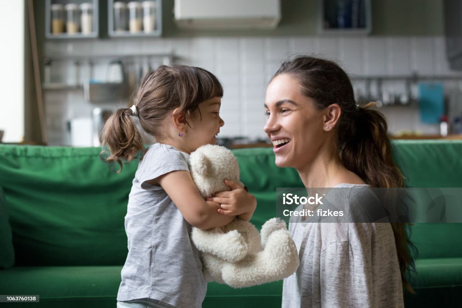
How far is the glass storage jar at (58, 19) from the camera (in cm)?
457.4
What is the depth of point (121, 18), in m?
4.562
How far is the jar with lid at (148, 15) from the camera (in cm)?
455.9
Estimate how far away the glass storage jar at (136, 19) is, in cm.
454.7
